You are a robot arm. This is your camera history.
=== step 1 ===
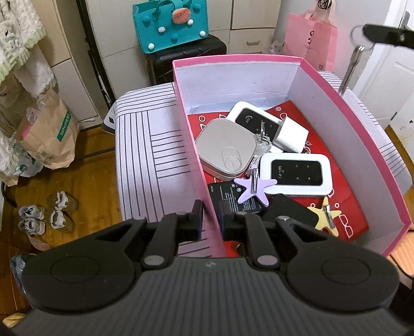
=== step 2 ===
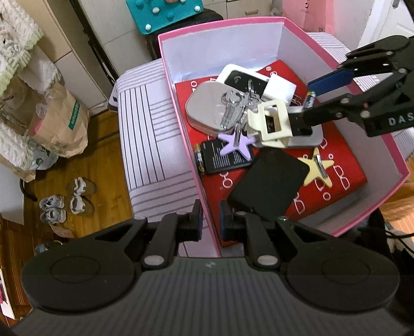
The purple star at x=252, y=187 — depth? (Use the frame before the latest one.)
0.225 m
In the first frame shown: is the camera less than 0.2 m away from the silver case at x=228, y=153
nope
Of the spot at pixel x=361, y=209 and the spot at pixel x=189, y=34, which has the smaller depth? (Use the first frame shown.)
the spot at pixel x=361, y=209
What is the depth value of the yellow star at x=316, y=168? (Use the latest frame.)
0.207 m
